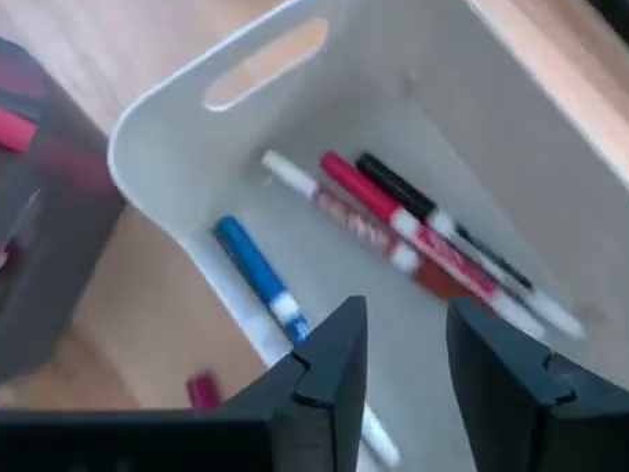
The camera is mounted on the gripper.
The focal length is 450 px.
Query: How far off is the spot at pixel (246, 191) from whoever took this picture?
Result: Approximately 21.6 cm
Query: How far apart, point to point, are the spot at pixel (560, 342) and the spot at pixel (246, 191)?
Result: Approximately 16.3 cm
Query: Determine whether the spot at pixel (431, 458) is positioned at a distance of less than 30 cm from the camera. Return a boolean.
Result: True
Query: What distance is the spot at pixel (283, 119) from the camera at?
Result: Approximately 20.5 cm
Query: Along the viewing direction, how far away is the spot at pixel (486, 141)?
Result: Approximately 19.5 cm
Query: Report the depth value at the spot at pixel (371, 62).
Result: Approximately 20.8 cm
